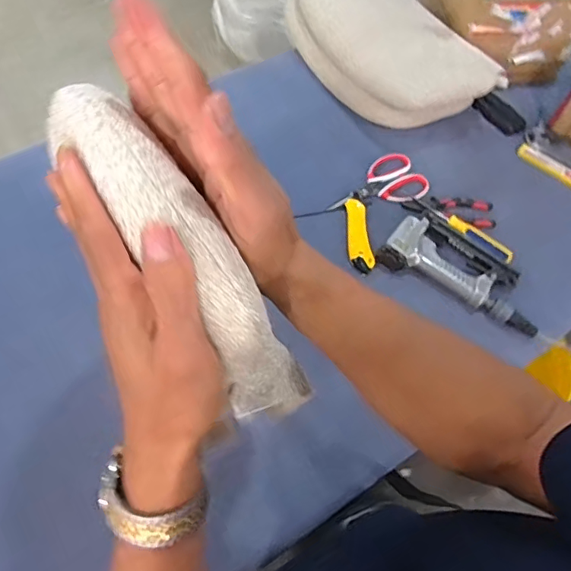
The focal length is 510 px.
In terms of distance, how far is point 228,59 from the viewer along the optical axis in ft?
7.044

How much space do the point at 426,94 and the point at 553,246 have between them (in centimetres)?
35.6

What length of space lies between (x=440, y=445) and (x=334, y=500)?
0.371 metres

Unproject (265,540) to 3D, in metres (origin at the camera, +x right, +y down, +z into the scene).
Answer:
(-0.026, 0.305, 0.642)

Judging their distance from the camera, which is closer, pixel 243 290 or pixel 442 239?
pixel 243 290

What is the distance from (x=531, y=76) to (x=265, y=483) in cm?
94.3

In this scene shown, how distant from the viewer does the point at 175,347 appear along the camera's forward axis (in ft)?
0.754

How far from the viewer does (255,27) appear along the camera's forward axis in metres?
1.823

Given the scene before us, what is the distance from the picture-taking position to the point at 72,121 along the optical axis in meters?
0.256

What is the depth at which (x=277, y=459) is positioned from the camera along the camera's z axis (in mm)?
678

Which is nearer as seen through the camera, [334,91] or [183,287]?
[183,287]

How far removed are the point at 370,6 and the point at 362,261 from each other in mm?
545

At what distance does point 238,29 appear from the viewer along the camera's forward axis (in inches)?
74.50

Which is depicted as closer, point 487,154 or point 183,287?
point 183,287

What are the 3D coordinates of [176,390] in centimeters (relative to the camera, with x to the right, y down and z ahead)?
(-5.0, 4.8, 23.6)

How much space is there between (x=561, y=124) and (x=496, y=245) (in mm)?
366

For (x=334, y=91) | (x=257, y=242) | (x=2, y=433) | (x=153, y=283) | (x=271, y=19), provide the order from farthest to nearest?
(x=271, y=19) → (x=334, y=91) → (x=2, y=433) → (x=257, y=242) → (x=153, y=283)

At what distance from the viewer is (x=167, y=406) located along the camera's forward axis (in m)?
0.240

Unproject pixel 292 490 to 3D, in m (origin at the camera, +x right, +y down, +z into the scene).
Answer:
(0.007, 0.258, 0.672)

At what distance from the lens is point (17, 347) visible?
2.471 ft

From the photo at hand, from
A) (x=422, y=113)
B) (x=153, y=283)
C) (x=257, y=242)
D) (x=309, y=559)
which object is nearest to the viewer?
(x=153, y=283)

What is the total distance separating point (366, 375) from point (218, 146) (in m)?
0.182

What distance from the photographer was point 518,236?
966mm
